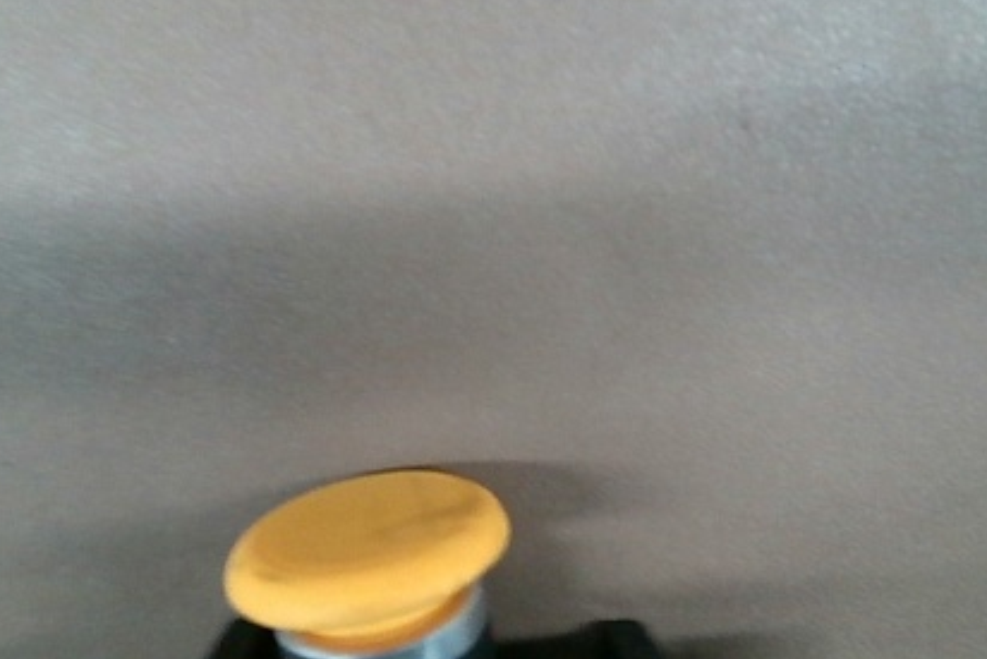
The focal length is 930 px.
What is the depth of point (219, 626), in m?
0.15
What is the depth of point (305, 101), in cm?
13.8
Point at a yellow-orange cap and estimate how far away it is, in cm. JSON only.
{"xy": [362, 561], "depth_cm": 12.1}
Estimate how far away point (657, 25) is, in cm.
13.3
